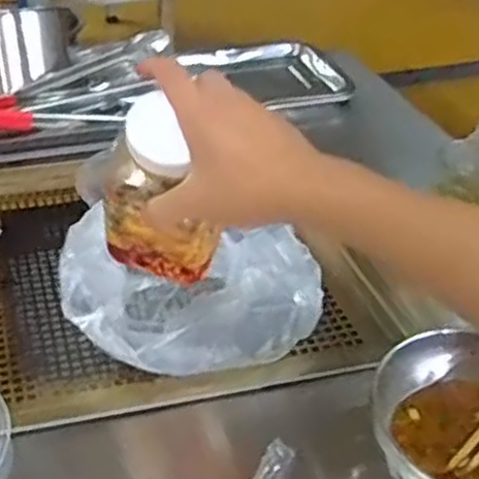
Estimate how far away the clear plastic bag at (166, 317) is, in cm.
68.0
